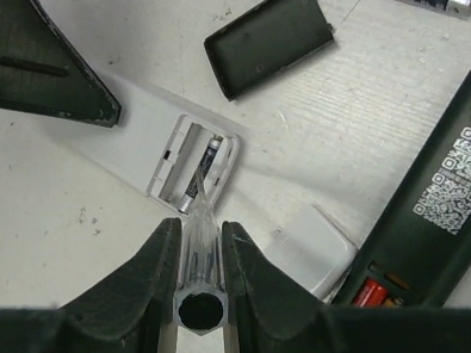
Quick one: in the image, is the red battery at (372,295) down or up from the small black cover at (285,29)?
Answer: down
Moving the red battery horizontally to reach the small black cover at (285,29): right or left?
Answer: left
